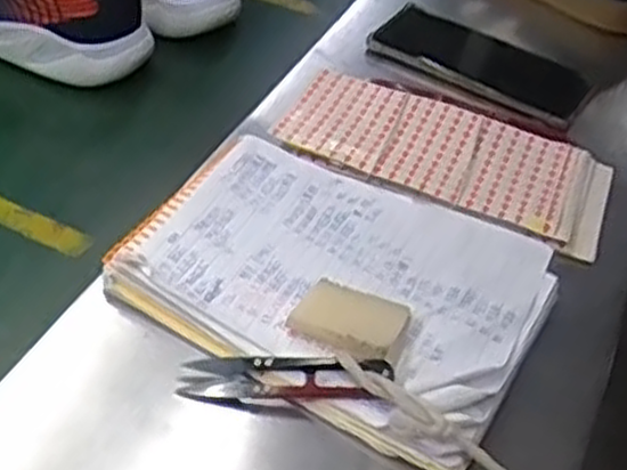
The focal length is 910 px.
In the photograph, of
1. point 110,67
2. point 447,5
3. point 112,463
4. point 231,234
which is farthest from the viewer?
point 447,5

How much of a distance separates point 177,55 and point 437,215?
285 millimetres

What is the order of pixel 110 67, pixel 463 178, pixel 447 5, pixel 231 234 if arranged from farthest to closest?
pixel 447 5
pixel 110 67
pixel 463 178
pixel 231 234

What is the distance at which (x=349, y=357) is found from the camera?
45.1 cm

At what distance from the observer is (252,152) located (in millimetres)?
566

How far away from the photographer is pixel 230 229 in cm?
52.0

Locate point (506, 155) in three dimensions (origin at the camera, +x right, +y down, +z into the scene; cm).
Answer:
(12.4, -5.1, 59.2)

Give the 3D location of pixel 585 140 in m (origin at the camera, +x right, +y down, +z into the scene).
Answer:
(0.186, -0.065, 0.635)

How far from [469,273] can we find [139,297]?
0.593ft

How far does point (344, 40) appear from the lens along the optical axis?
2.282 ft

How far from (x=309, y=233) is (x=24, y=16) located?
0.28 meters

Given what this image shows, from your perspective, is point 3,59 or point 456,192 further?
point 3,59

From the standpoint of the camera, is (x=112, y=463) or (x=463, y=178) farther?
(x=463, y=178)

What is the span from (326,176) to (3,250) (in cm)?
20.1

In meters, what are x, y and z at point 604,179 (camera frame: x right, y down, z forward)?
(0.188, -0.036, 0.602)

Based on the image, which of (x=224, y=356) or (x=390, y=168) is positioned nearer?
(x=224, y=356)

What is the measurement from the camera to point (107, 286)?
0.48 m

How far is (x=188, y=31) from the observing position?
0.71 m

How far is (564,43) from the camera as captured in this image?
0.80m

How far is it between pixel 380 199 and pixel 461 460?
179 mm

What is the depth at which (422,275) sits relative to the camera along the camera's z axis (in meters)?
0.51

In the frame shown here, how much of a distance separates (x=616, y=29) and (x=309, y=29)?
254 mm

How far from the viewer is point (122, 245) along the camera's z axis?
49.2 cm
